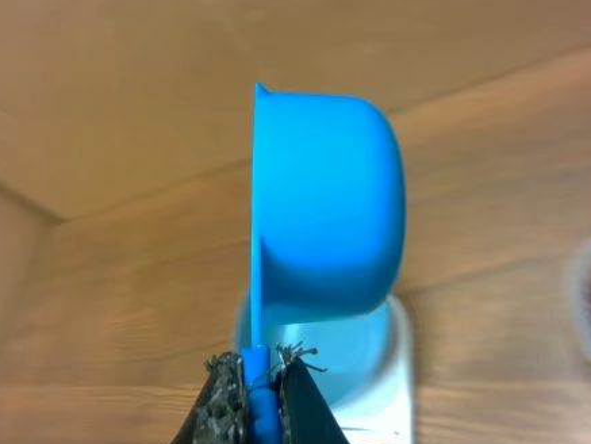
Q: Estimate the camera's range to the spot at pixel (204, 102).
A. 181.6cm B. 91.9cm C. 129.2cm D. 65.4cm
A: D
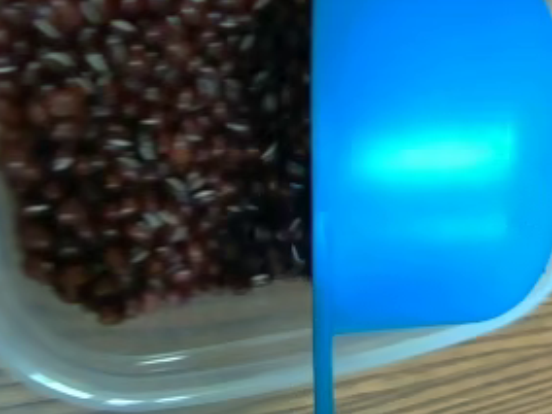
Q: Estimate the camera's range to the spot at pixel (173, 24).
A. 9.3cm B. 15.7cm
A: B
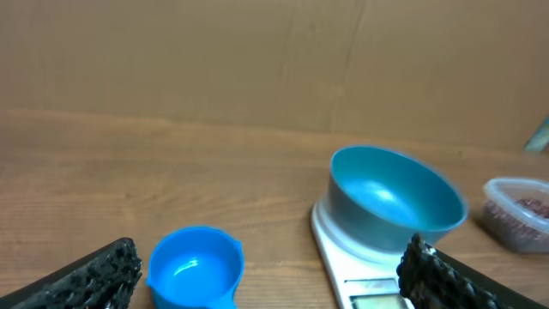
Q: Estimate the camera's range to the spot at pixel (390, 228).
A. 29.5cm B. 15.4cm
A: A
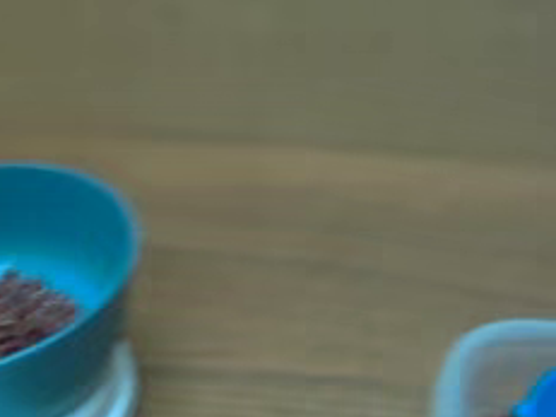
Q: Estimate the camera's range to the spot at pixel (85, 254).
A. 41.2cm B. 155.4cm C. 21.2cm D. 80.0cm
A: A
